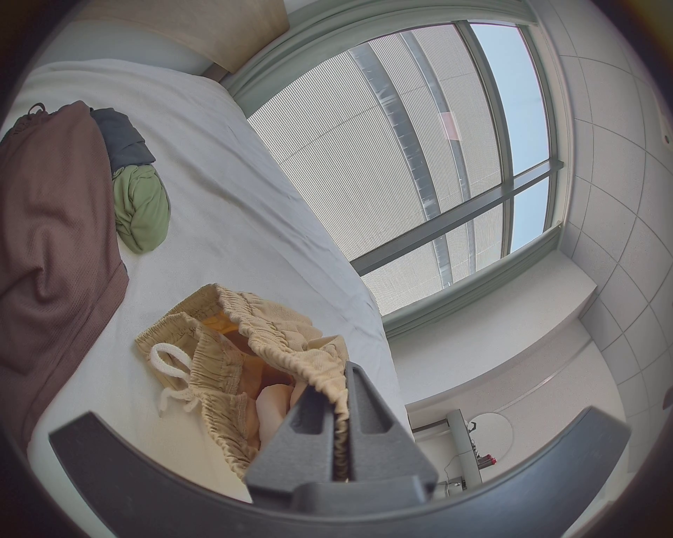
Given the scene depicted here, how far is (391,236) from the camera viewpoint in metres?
1.49

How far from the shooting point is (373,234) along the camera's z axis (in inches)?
57.54

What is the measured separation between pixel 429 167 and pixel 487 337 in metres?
1.79

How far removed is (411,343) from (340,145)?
2.08 meters

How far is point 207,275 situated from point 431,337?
220.6cm

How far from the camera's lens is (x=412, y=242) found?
140.9 cm

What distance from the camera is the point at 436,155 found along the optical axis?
1081 mm

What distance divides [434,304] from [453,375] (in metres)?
0.78

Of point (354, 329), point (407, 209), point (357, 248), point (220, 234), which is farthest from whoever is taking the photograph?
point (357, 248)

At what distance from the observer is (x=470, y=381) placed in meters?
1.43

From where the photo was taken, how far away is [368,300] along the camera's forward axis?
1359mm

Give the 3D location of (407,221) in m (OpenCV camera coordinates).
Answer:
(0.588, -0.400, 1.411)

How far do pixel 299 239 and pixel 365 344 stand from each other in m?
0.56

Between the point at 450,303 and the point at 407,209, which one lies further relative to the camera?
the point at 450,303

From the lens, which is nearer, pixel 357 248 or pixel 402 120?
pixel 402 120

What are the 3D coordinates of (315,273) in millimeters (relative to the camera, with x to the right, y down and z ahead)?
(-79, 12, 687)

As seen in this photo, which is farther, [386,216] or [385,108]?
[386,216]

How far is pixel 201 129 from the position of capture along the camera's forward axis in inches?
14.26

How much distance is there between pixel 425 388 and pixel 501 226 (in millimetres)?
1851

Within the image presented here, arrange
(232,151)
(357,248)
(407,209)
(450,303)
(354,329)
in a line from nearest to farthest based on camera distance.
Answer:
(232,151), (354,329), (407,209), (357,248), (450,303)

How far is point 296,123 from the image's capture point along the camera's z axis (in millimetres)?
890

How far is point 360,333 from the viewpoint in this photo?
32.50 inches

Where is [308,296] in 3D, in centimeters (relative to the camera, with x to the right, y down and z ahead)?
(-8.3, 8.3, 55.1)
